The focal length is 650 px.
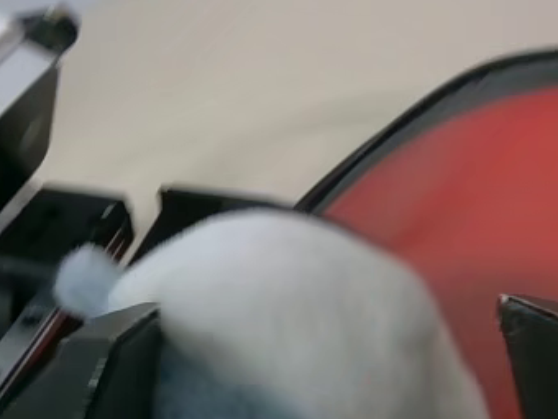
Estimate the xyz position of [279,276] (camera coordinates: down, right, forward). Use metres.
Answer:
(0.010, 0.000, 0.099)

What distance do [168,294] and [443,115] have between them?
15.5 cm

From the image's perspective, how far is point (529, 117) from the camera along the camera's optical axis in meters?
0.20

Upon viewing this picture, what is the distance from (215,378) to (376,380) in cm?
2.3

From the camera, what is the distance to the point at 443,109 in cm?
23.0

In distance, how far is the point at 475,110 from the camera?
22.0cm

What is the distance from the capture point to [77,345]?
0.08 metres

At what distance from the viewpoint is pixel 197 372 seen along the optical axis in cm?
9.1

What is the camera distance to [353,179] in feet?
0.79

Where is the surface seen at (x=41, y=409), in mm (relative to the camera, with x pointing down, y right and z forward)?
(22, -26, 69)

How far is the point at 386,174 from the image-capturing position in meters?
0.23

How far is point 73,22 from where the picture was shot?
0.18m

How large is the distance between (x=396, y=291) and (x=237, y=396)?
0.104 ft

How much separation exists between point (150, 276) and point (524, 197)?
0.400 ft

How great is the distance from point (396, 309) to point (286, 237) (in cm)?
2.2

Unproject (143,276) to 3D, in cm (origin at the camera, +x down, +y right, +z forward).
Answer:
(1.2, -2.4, 11.4)

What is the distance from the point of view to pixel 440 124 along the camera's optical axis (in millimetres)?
227
